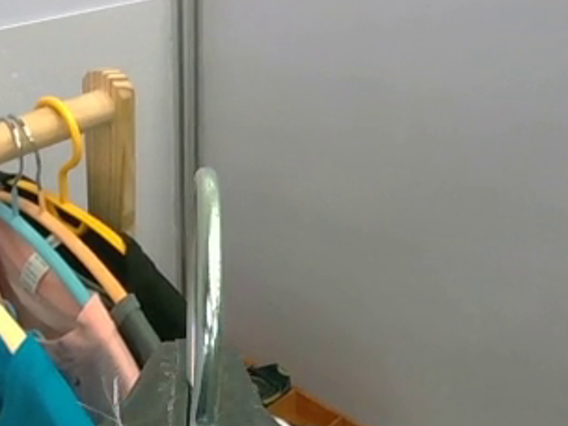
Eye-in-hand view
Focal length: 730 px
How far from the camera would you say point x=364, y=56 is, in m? 0.875 meters
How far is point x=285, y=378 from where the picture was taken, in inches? 41.8 inches
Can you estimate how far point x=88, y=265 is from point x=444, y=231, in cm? 49.3 centimeters
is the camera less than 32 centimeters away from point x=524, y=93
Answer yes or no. no
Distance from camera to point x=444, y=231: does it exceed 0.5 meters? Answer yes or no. yes
